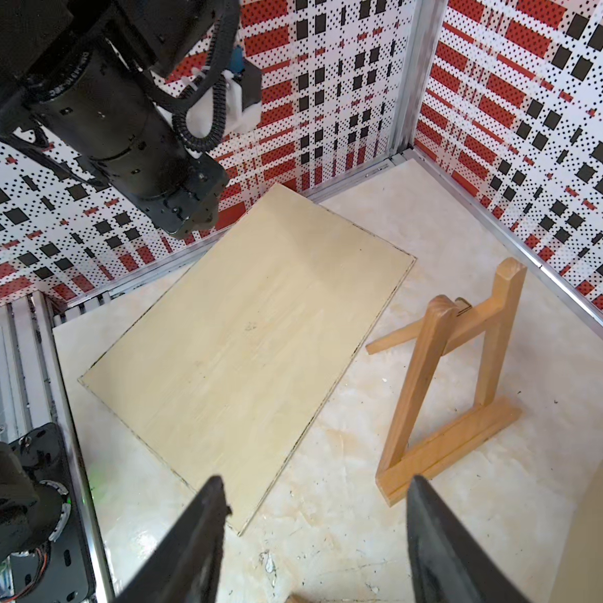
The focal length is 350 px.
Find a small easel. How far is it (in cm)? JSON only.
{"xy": [453, 323], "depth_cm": 25.8}
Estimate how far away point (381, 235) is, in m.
0.611
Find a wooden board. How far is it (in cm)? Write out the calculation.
Pixel: (220, 375)
Edges: (160, 457), (320, 206)
Size in the image = √((320 - 160)² + (457 - 206)²) = 298 px
Real size ≈ 45.3 cm
Depth = focal length × real size / size in the image = 350 × 45.3 / 298 = 53.2 cm
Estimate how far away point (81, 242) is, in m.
0.539
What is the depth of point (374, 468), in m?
0.433
